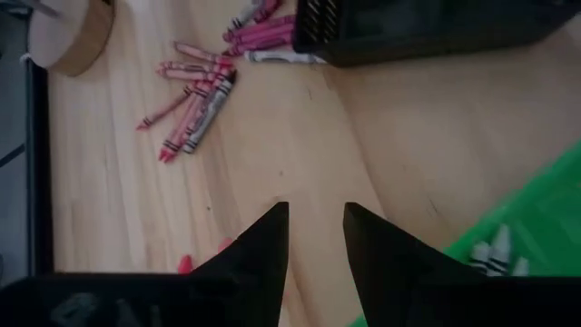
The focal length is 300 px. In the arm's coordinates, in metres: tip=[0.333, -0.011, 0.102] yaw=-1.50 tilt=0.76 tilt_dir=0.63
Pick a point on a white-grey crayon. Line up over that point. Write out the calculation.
White-grey crayon: at (497, 264)
Going straight down, the gripper lands at: (377, 231)
Offset right in the picture ≈ 0.065 m
Offset up in the picture ≈ -0.021 m
Picture right, in the arm's axes = (cos(yaw), sin(yaw)) = (cos(-1.50), sin(-1.50)) = (0.071, -0.997)
Picture up, in the arm's axes = (-sin(yaw), cos(yaw)) = (0.997, 0.071)
Move = offset right × picture right + offset up × picture up = 0.065 × (0.071, -0.997) + (-0.021) × (0.997, 0.071) = (-0.016, -0.066) m
Target = tip + move = (0.333, -0.011) + (-0.016, -0.066) = (0.317, -0.077) m
Distance to move = √((-0.016)² + (-0.066)²) = 0.068 m
Already lined up (within 0.02 m)? 0.068 ≥ 0.02, so no
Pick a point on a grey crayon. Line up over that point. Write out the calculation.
Grey crayon: at (222, 92)
Going straight down, the gripper lands at: (377, 231)
Offset right in the picture ≈ -0.129 m
Offset up in the picture ≈ 0.131 m
Picture right, in the arm's axes = (cos(yaw), sin(yaw)) = (cos(-1.50), sin(-1.50)) = (0.071, -0.997)
Picture up, in the arm's axes = (-sin(yaw), cos(yaw)) = (0.997, 0.071)
Move = offset right × picture right + offset up × picture up = -0.129 × (0.071, -0.997) + 0.131 × (0.997, 0.071) = (0.121, 0.138) m
Target = tip + move = (0.333, -0.011) + (0.121, 0.138) = (0.454, 0.127) m
Distance to move = √(0.121² + 0.138²) = 0.184 m
Already lined up (within 0.02 m)? 0.184 ≥ 0.02, so no
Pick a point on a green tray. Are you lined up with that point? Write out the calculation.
Green tray: at (539, 212)
Going straight down, the gripper lands at: (377, 231)
Offset right in the picture ≈ 0.091 m
Offset up in the picture ≈ 0.008 m
Picture right, in the arm's axes = (cos(yaw), sin(yaw)) = (cos(-1.50), sin(-1.50)) = (0.071, -0.997)
Picture up, in the arm's axes = (-sin(yaw), cos(yaw)) = (0.997, 0.071)
Move = offset right × picture right + offset up × picture up = 0.091 × (0.071, -0.997) + 0.008 × (0.997, 0.071) = (0.014, -0.090) m
Target = tip + move = (0.333, -0.011) + (0.014, -0.090) = (0.347, -0.101) m
Distance to move = √(0.014² + (-0.090)²) = 0.091 m
Lined up (within 0.02 m)? 0.091 ≥ 0.02, so no
